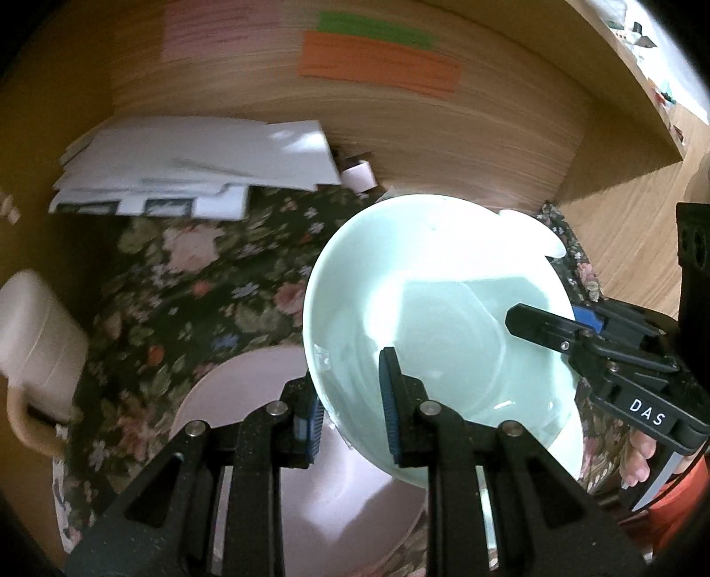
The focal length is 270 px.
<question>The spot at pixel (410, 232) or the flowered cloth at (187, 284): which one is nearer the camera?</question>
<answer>The spot at pixel (410, 232)</answer>
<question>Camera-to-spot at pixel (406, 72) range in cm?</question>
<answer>26.1 centimeters</answer>
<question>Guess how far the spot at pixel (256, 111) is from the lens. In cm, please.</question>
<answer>27.0 centimeters</answer>
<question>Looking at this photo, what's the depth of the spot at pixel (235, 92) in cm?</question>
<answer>24.4 centimeters</answer>
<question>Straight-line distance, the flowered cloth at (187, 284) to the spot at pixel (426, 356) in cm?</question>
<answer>24.4 centimeters</answer>
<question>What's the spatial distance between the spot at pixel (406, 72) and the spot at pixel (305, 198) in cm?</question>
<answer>21.7 centimeters</answer>
